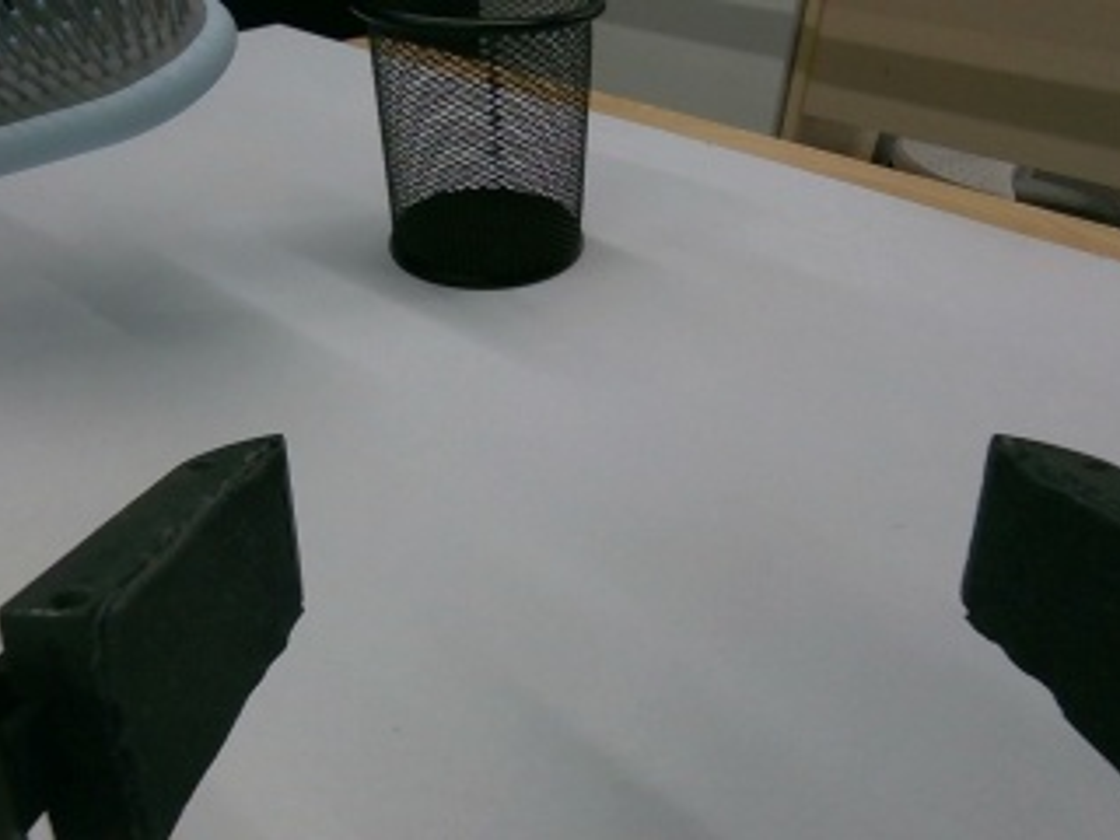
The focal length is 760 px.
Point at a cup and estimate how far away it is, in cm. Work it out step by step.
Pixel: (491, 148)
Edges: (383, 145), (586, 145)
Span in the image = 586 - 383 = 203 px
True span ~ 7.6 cm
Distance from the camera = focal length * true span / span in the image = 760 * 7.6 / 203 = 28.5 cm
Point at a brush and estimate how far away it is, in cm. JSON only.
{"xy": [1, 78], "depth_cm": 21.6}
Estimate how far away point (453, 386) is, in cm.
25.2
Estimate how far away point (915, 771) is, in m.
0.154
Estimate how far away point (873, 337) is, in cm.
28.0
